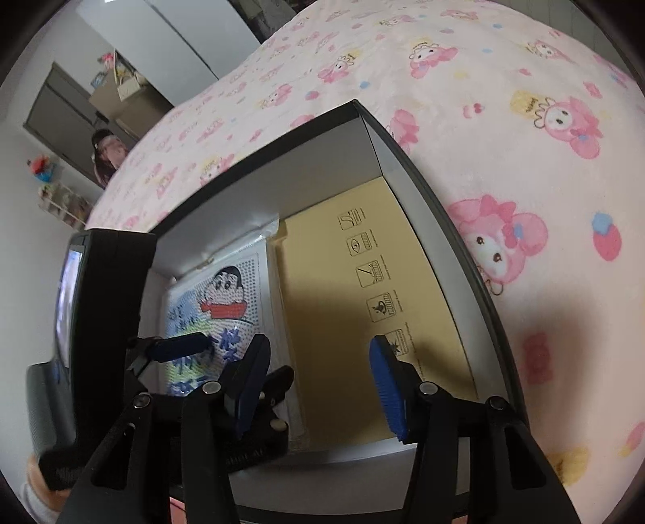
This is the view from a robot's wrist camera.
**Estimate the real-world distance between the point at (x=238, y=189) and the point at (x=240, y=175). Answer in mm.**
15 millimeters

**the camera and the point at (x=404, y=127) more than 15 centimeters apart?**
yes

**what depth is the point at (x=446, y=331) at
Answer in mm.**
147 millimeters

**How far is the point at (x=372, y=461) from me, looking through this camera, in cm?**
13.8 centimeters

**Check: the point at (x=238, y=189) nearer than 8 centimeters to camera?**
no

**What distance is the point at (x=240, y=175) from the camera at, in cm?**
18.7 centimeters

